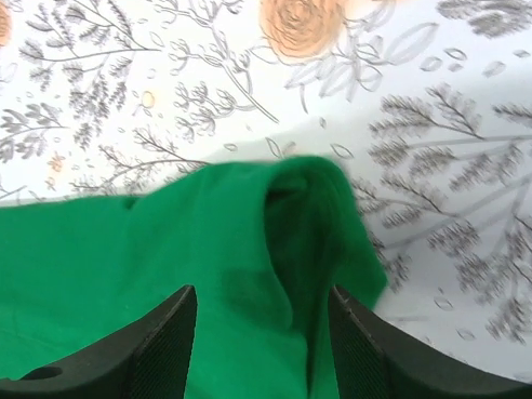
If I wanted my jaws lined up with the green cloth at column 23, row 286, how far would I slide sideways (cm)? Left: 18.2 cm
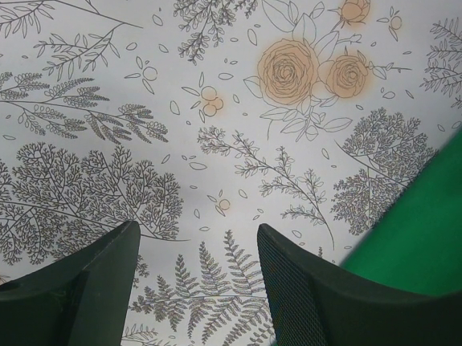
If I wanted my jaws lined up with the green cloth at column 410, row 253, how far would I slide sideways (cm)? Right: 16.1 cm
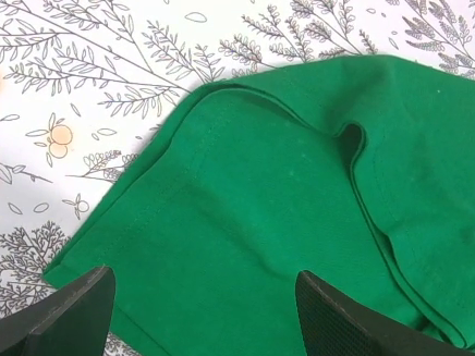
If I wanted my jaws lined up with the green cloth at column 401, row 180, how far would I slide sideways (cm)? Right: 12.1 cm
